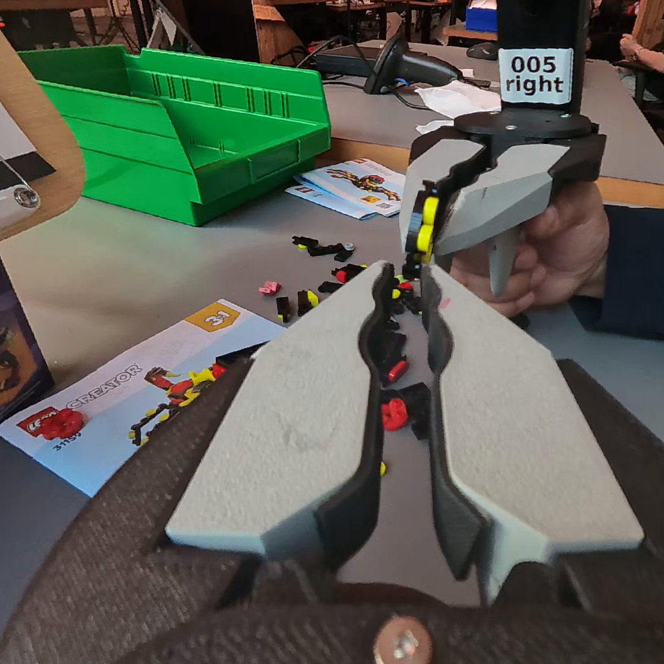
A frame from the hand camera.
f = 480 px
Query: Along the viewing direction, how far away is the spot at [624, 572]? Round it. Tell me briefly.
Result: It's roughly 6cm from the lens.
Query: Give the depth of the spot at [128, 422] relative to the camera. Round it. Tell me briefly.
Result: Looks like 25cm.
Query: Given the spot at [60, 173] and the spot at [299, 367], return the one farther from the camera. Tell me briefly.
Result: The spot at [60, 173] is the farther one.
